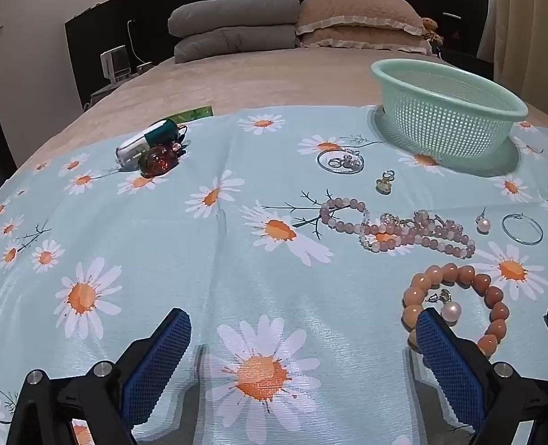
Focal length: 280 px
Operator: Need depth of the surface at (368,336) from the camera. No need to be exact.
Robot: ~129 mm
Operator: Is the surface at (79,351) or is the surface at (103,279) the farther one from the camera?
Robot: The surface at (103,279)
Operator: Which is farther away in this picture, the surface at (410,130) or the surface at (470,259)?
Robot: The surface at (410,130)
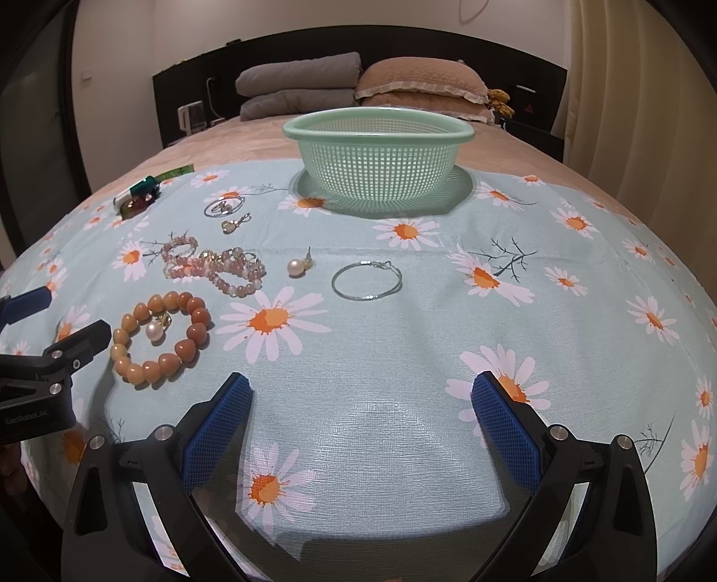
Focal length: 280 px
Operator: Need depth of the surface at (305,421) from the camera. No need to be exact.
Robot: ~104 mm
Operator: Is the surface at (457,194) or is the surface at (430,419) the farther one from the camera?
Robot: The surface at (457,194)
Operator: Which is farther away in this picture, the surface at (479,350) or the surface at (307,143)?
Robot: The surface at (307,143)
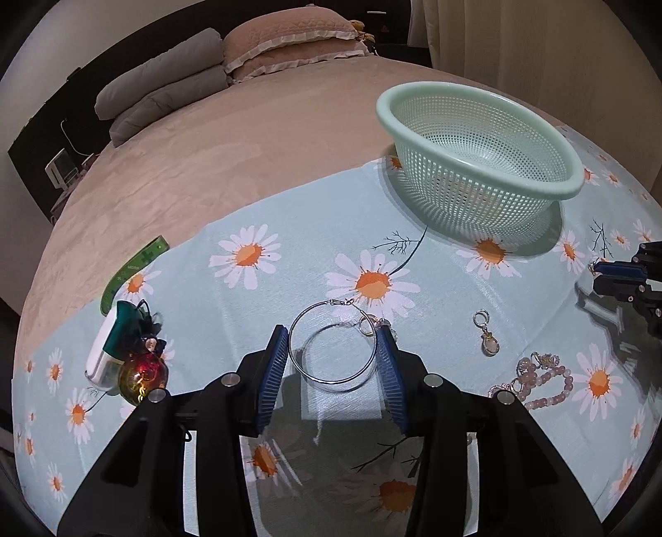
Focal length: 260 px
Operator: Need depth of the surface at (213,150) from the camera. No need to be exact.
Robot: ~341 mm
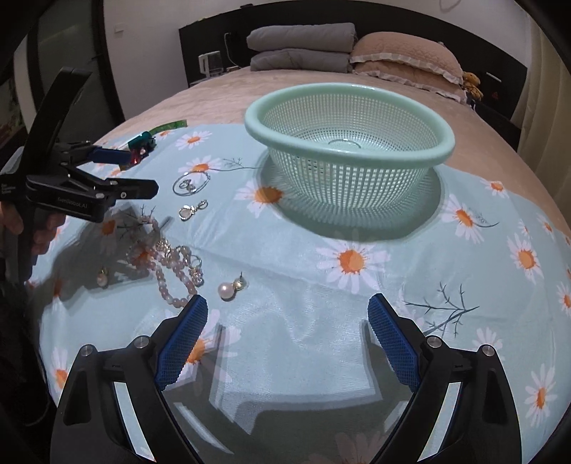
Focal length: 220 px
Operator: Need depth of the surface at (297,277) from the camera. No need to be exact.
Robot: ~154 mm
